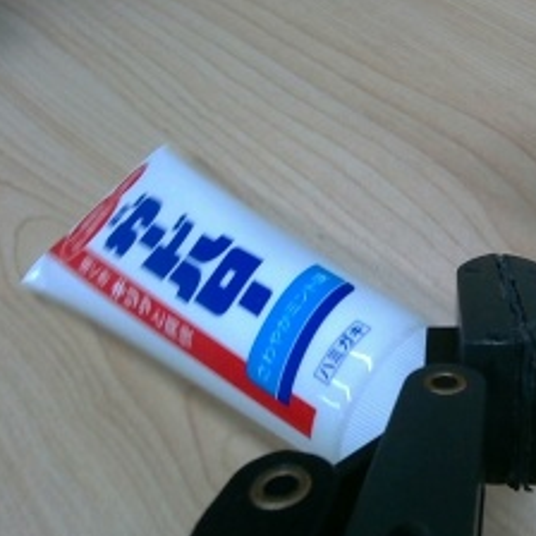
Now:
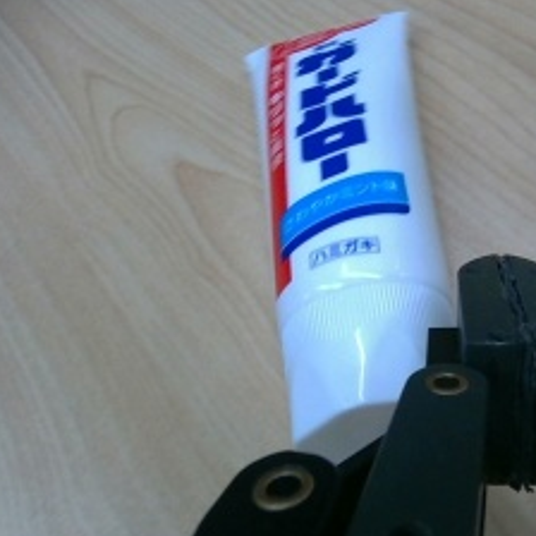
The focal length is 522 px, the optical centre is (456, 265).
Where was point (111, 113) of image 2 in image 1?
[14, 226]
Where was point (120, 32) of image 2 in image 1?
[29, 130]
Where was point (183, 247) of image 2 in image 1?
[86, 384]
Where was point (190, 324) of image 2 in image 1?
[91, 476]
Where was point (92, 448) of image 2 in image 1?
out of view
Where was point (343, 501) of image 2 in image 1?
on the gripper
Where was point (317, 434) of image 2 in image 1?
out of view
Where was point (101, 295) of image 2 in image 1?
out of view
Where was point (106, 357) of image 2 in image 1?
out of view
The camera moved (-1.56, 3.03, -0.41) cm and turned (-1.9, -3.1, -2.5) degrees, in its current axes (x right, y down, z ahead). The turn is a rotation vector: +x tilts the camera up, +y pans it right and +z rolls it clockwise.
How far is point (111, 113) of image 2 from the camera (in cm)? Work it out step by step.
Match in image 1: (14, 226)
Lens distortion: small
With the camera's turn undone = (14, 226) rotated by (1.9, 3.1, 2.5) degrees = (61, 193)
Shift in y = 193 - 113 = 80 px
Pixels from centre = 193 - 265 = -72 px
Depth = (focal length * move down - pixels from centre * move ahead) / shift = (522 * 3.03 - (-72) * (-0.41)) / 80 = (1581.66 - 29.52) / 80 = 1552.14 / 80 = 19.4 cm
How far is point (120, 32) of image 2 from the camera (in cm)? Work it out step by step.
Match in image 1: (29, 130)
Lens distortion: small
With the camera's turn undone = (29, 130) rotated by (1.9, 3.1, 2.5) degrees = (77, 100)
Shift in y = 100 - 32 = 68 px
Pixels from centre = 100 - 265 = -165 px
Depth = (focal length * move down - pixels from centre * move ahead) / shift = (522 * 3.03 - (-165) * (-0.41)) / 68 = (1581.66 - 67.65) / 68 = 1514.01 / 68 = 22.3 cm
